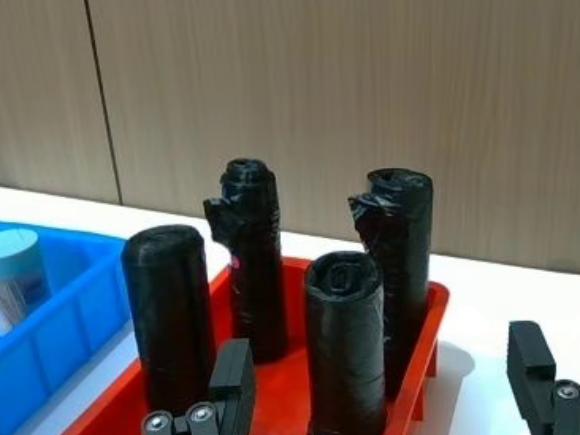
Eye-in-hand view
| distance from camera to the cotton swabs @ x=10, y=278 | 53 cm |
| depth to the point at x=92, y=130 | 77 cm |
| the point at x=122, y=42 distance from viewpoint | 70 cm |
| real distance the point at x=122, y=42 to the cotton swabs @ x=10, y=278 | 29 cm |
| range to the point at x=116, y=115 | 74 cm |
| the point at x=27, y=146 depth value | 82 cm |
